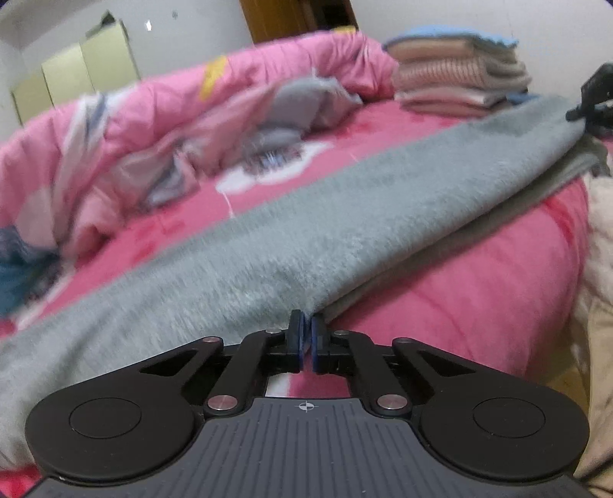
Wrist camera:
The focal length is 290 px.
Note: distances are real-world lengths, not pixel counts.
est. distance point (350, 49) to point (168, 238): 0.764 meters
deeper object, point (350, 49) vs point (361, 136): point (350, 49)
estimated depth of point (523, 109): 0.305 meters
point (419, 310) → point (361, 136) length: 0.482 meters
